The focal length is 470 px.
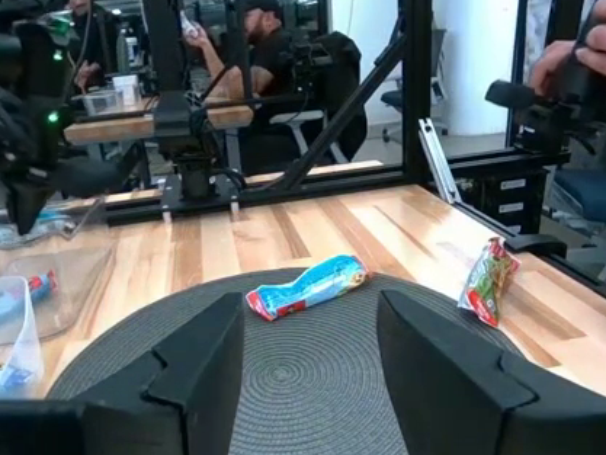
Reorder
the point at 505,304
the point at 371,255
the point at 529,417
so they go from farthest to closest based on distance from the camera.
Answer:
the point at 371,255, the point at 505,304, the point at 529,417

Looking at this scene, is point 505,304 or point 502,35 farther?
point 502,35

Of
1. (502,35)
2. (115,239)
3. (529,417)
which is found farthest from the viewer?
(502,35)

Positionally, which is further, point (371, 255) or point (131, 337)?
point (371, 255)

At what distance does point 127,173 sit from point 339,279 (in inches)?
9.83

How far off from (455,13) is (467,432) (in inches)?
166.58

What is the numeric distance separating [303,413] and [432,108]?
623 mm

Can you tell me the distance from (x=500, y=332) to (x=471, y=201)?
47.4cm

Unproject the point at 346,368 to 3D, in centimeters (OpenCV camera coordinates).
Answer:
(3.3, 11.0, 36.8)

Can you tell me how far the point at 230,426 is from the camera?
89 mm

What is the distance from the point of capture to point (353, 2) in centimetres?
333.5

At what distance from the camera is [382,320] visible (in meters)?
0.10

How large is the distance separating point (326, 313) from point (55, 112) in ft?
1.07

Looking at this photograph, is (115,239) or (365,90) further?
(365,90)

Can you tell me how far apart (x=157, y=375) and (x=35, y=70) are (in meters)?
0.45

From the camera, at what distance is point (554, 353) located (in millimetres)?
376

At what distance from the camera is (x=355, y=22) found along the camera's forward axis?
337.9 centimetres

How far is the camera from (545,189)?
0.87m

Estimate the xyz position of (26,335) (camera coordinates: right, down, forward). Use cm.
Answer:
(-21.1, 8.2, 34.3)

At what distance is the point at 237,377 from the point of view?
93mm

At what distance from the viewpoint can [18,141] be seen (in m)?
0.42

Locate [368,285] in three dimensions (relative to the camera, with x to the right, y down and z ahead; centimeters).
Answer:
(6.6, 6.0, 49.0)

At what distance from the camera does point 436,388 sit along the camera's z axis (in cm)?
7.7
